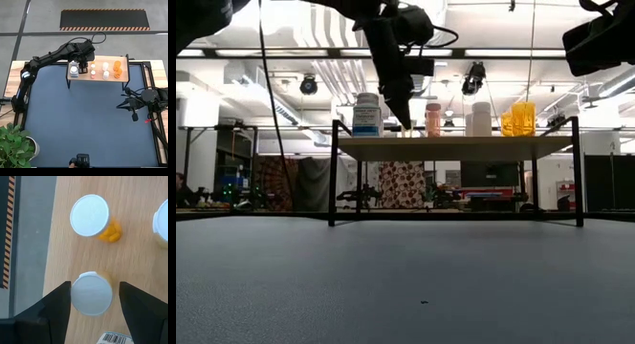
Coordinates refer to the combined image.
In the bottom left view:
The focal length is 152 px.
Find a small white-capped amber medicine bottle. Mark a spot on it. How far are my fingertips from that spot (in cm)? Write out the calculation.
Where the fingertips would meet: pixel (96, 287), depth ≈ 11.0 cm
Small white-capped amber medicine bottle: pixel (91, 294), depth ≈ 9.7 cm
Forward = object depth - fingertip depth = 9.7 - 11.0 = -1.3 cm
Right of the fingertips ≈ -0.4 cm
Down from the fingertips ≈ 0.2 cm
Straight-line distance = √(forward² + right² + down²) = √((-1.3)² + (-0.4)² + 0.2²) = 1.4 cm
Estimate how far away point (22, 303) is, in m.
1.474
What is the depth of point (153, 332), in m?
0.065
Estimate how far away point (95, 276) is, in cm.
9.6
